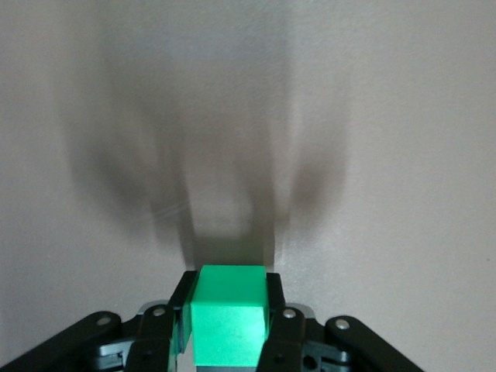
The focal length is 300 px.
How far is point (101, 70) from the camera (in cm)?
14.4
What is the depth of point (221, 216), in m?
0.162
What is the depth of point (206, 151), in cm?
15.3
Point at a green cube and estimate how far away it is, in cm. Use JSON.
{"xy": [229, 302], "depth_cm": 12.3}
